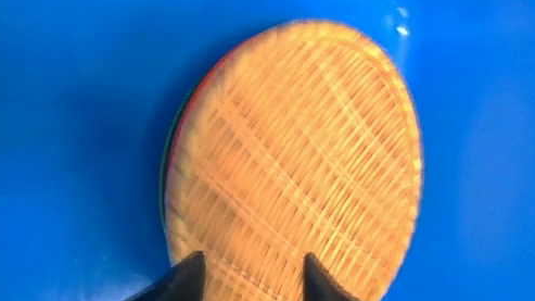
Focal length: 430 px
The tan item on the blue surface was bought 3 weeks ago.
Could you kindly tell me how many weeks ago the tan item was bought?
The tan item was bought 3 weeks ago.
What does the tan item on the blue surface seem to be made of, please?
It seems to be made of woven bamboo or a similar plant fibre.
My fingers vs the tan plate at column 295, row 185: how far apart, left to right, in inches?
right: 0.8
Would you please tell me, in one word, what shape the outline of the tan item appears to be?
Oval
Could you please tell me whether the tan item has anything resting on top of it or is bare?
Bare, nothing on top
